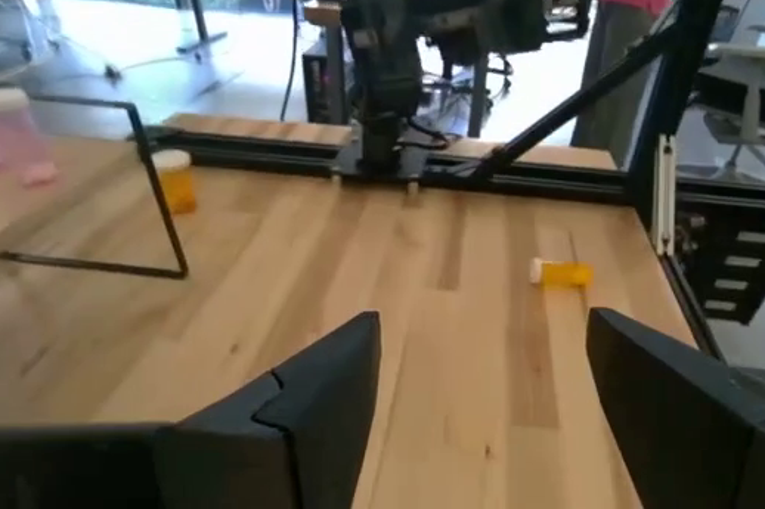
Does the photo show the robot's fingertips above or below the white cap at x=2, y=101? Below.
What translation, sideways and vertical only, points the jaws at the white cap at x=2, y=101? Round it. Left 29cm and up 4cm.
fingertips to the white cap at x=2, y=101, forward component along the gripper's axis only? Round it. 22cm.
